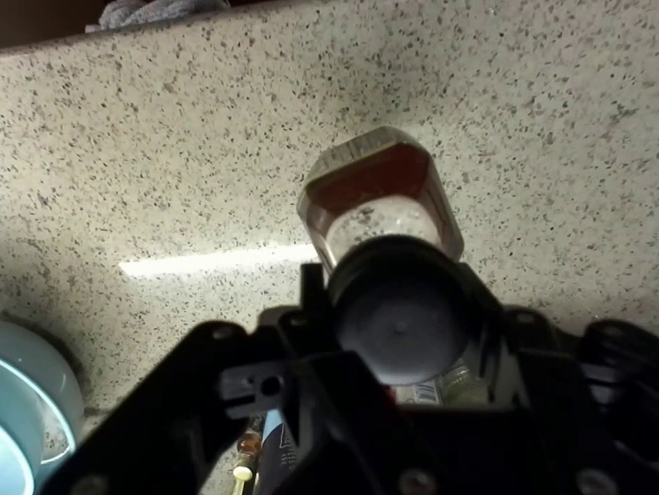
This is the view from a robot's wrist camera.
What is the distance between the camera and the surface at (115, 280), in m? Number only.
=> 0.460
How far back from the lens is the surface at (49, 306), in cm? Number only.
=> 47.5
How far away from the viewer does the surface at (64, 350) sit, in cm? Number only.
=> 49.8
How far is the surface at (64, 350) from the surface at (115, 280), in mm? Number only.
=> 109
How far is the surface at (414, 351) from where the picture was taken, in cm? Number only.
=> 14.5
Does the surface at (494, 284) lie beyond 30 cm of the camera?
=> yes
